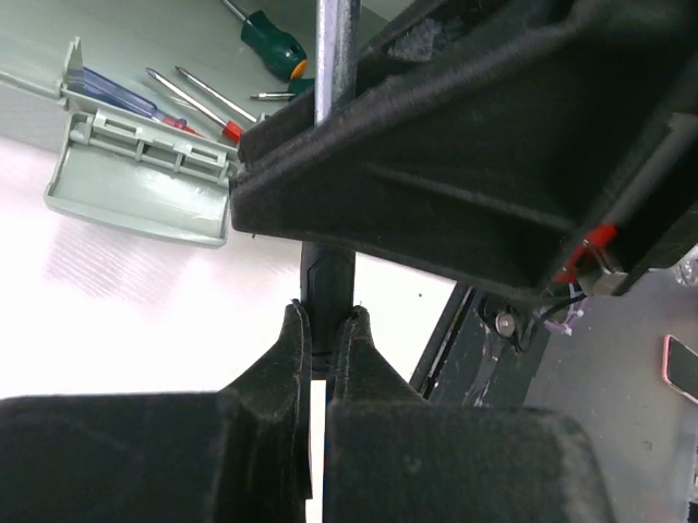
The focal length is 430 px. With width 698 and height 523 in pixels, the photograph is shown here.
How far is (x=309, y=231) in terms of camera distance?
0.10m

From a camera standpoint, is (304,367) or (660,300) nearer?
(304,367)

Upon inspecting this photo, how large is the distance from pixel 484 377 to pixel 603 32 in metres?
0.44

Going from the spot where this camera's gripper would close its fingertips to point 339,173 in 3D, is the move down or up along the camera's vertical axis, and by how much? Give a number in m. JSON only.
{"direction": "up", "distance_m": 0.038}

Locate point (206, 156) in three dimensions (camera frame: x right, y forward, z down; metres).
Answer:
(-0.082, 0.239, -0.062)

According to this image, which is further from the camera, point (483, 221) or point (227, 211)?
point (227, 211)

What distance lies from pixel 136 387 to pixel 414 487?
1.023ft

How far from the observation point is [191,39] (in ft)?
1.15

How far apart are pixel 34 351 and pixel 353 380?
0.894ft

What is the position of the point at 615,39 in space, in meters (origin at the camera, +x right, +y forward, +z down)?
(0.040, 0.064, -0.035)

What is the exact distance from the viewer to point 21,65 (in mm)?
286

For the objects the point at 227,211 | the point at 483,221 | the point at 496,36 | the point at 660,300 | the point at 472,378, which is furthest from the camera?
the point at 660,300

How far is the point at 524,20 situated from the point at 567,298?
0.55 metres

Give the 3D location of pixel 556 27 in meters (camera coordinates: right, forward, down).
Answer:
(0.033, 0.067, -0.038)

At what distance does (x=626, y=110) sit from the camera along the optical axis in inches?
3.02

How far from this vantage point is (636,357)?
0.62 m

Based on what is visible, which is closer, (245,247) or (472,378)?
(245,247)

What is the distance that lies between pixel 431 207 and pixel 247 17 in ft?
1.15

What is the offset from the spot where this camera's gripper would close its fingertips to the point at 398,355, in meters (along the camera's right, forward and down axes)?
(0.051, 0.261, 0.067)

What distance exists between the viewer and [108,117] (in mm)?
214

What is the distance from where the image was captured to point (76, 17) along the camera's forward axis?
0.31 m

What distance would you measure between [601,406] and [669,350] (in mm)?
201

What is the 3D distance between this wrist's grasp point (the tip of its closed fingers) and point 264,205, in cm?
6.6

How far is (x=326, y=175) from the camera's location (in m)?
0.09

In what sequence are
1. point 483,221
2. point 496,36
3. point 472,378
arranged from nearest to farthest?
point 496,36 < point 483,221 < point 472,378

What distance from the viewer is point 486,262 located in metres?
0.11

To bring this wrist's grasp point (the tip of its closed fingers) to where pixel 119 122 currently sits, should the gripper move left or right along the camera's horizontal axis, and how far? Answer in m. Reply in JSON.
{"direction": "left", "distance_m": 0.113}
